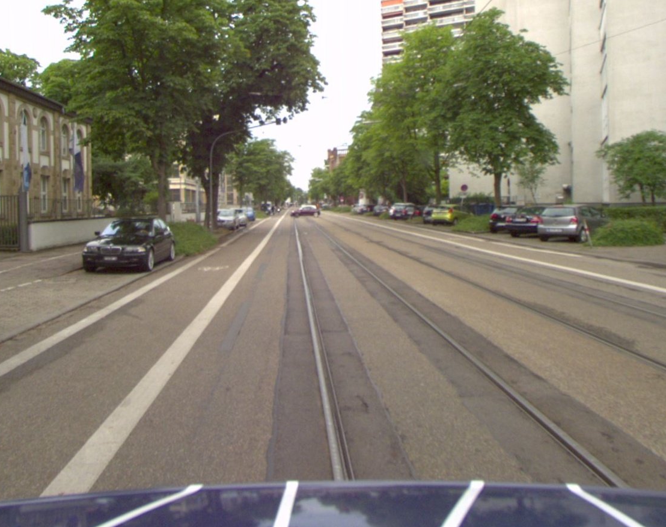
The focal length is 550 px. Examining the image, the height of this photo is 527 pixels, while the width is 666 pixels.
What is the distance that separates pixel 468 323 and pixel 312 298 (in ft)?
10.1

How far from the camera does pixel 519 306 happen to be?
29.1 feet

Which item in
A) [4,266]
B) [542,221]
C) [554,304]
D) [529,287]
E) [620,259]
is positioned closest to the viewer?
[554,304]

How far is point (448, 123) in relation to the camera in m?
32.2

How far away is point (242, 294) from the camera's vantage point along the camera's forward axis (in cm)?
1048

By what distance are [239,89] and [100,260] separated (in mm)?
16722

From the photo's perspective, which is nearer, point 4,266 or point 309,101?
point 4,266

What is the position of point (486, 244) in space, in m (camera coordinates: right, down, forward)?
(6.01, -0.85, 22.31)

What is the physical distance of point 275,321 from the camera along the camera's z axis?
7926 millimetres

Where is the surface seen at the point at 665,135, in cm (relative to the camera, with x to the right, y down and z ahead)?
(1723, -681, 2939)

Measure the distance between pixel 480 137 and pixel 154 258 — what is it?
1999cm

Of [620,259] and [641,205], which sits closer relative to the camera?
[620,259]

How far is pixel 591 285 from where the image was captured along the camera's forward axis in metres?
11.2

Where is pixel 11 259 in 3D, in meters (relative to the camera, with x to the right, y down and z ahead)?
(-9.76, -0.12, 15.91)

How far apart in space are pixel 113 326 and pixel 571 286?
27.5 feet

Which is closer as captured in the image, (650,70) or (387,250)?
(387,250)

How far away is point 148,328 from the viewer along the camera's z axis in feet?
25.8

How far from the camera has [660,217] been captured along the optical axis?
24.7 m

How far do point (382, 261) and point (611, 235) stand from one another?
8.72 m

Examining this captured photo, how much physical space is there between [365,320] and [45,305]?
5997 mm

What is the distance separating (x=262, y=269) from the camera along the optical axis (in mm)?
14355

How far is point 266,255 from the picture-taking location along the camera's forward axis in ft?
59.3

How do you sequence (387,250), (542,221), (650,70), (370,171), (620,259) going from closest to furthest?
(620,259) → (387,250) → (542,221) → (650,70) → (370,171)
